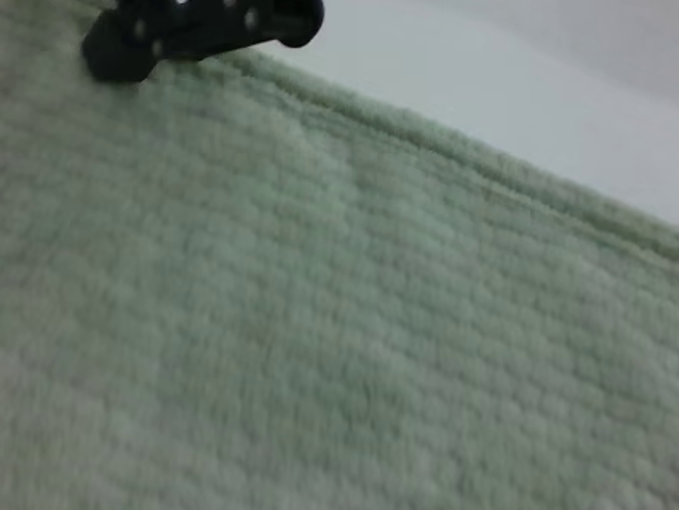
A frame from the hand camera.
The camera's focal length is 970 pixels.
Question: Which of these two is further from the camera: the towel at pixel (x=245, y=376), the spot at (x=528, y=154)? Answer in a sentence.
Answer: The spot at (x=528, y=154) is the more distant one.

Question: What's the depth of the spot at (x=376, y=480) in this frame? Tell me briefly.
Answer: Close to 25.9 cm.

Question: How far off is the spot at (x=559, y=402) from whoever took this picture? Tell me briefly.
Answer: Looks like 29.2 cm.

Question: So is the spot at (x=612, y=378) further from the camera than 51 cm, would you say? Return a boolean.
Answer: False

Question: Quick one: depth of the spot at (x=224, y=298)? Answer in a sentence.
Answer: It's about 27.6 cm away.

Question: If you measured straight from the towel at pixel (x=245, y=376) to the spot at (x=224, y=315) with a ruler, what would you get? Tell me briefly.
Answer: Straight line: 1.9 cm.

